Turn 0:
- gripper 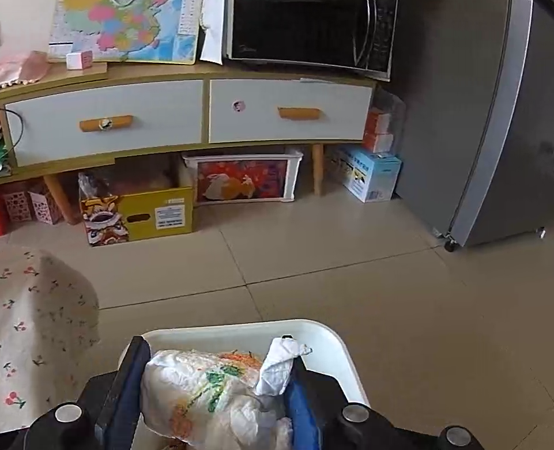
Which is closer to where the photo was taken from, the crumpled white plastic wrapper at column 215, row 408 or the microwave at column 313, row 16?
the crumpled white plastic wrapper

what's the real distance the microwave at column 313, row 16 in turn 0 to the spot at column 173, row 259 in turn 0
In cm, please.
69 cm

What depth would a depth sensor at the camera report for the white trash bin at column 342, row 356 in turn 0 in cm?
34 cm

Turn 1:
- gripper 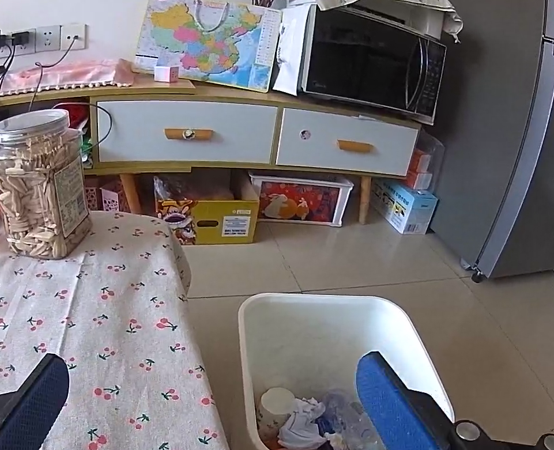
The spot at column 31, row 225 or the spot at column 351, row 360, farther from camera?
the spot at column 351, row 360

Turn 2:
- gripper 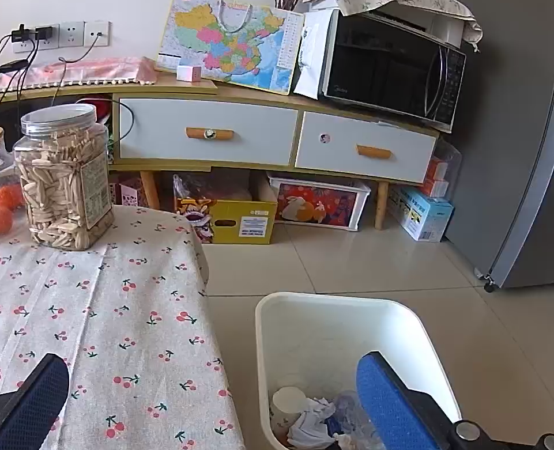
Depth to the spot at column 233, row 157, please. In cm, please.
97 cm

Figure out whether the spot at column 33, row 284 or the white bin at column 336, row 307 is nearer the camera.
the spot at column 33, row 284

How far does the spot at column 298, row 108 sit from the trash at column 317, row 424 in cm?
77 cm

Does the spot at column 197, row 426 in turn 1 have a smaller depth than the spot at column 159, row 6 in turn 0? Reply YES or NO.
YES

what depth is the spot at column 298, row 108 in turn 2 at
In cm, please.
94 cm

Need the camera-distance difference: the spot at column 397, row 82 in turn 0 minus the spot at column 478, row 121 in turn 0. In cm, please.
25 cm

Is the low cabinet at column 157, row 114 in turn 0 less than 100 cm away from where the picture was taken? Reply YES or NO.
YES

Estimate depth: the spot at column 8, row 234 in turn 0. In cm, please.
80 cm

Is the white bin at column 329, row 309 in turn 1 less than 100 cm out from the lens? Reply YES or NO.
YES

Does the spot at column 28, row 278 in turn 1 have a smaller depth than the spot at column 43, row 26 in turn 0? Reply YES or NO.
YES

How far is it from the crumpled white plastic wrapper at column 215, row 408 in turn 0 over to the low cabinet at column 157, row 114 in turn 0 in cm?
81 cm

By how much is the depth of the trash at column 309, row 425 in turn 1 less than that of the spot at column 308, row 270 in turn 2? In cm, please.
50 cm

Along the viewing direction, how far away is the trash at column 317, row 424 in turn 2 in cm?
47 cm

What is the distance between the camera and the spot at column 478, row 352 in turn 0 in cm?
70 cm

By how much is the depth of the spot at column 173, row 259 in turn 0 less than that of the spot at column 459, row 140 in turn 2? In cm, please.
36 cm

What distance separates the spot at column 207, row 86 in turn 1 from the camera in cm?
97 cm

